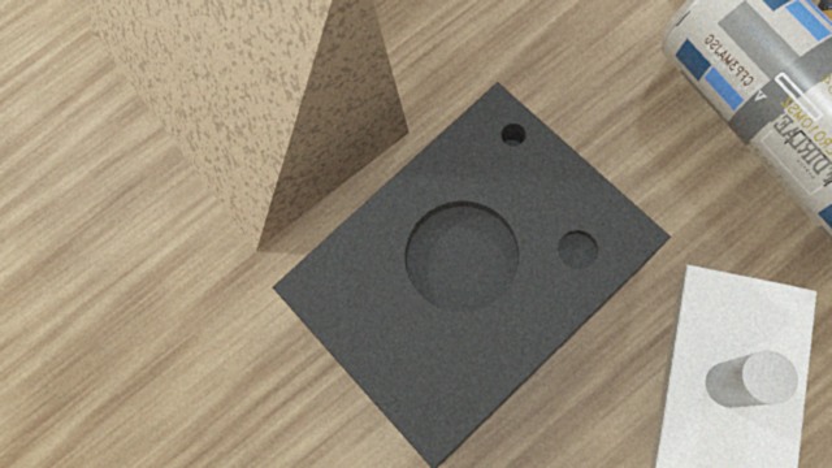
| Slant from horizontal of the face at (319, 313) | 0° |
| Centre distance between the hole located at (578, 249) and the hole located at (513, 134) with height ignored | 2.0 inches |
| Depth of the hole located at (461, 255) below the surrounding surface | 0.3 inches |
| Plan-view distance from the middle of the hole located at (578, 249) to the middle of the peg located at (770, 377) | 3.0 inches |
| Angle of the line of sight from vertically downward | 16° |
